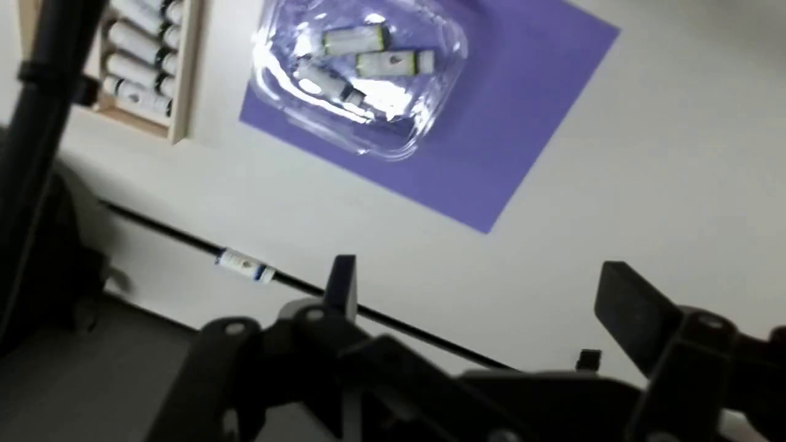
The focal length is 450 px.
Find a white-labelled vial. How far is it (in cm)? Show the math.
Position in the image: (118, 88)
Endpoints: (104, 81), (171, 109)
Size in the image = √((171 - 104)² + (109 - 81)²) = 73 px
Physical size ≈ 7.7 cm
Distance from the camera = focal length · physical size / size in the image = 450 · 7.7 / 73 = 47.5 cm
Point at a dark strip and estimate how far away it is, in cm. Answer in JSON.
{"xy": [178, 235], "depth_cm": 62.4}
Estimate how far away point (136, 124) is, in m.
0.53
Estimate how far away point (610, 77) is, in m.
0.45
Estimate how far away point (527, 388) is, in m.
0.09
